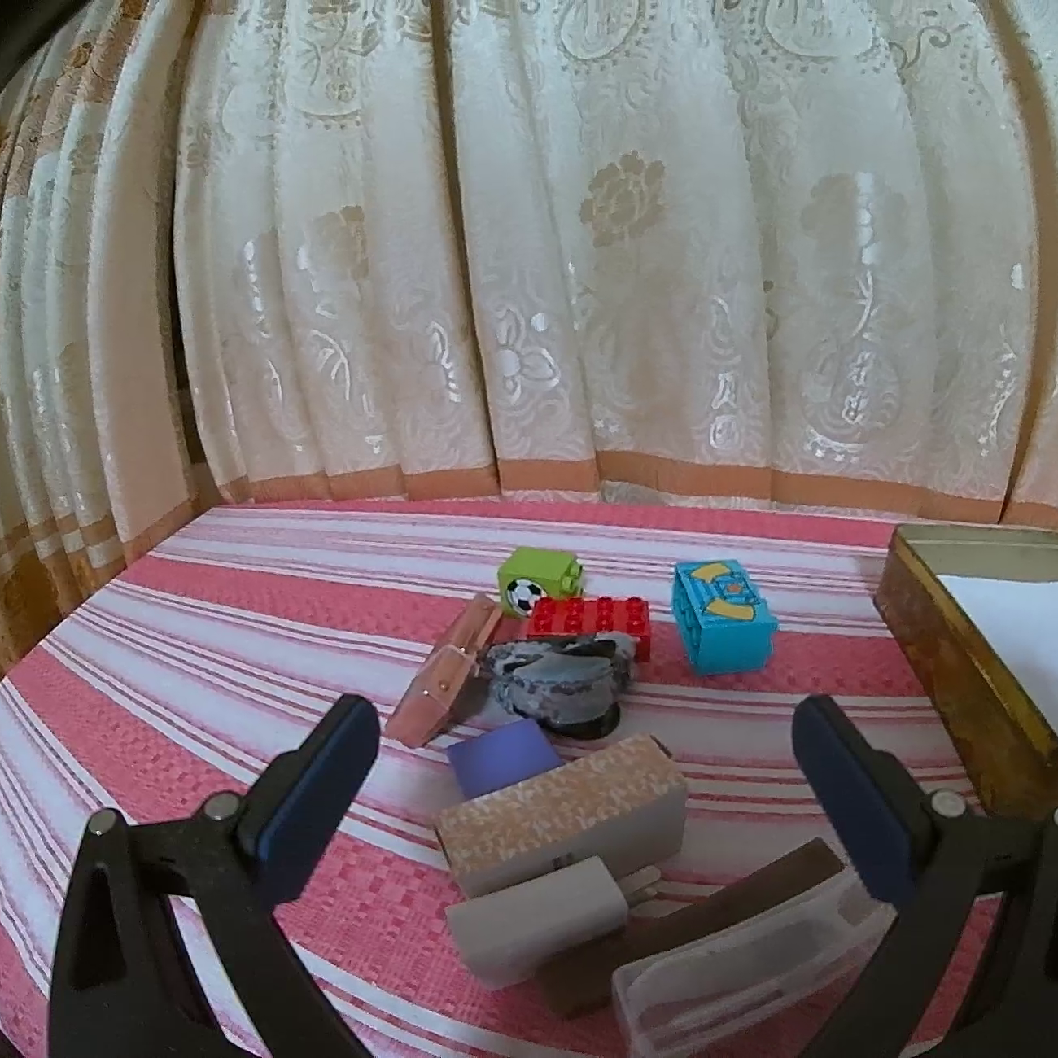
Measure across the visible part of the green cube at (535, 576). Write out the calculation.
Actual size ≈ 5.0 cm
Edge pixels: (498, 590), (579, 560)
Size in the image = sqrt((579 - 498)^2 + (590 - 560)^2) = 86 px
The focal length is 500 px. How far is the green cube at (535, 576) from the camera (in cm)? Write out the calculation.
Distance from the camera = focal length * actual size / size in the image = 500 * 5.0 / 86 = 29.1 cm
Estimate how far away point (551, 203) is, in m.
0.34
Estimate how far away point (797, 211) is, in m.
0.30
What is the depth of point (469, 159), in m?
0.29
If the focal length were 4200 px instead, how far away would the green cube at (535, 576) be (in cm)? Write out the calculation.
Distance from the camera = focal length * actual size / size in the image = 4200 * 5.0 / 86 = 244.2 cm
